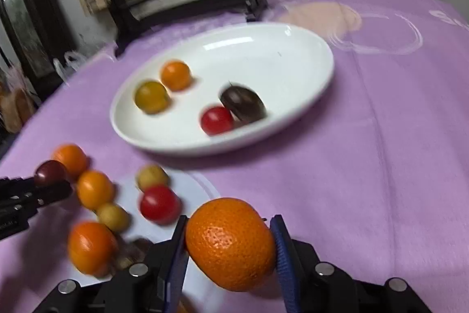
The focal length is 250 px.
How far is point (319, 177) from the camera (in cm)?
17.6
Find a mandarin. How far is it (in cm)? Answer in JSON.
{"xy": [232, 243], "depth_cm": 9.1}
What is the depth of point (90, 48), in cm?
131.9
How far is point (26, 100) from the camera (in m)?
1.33
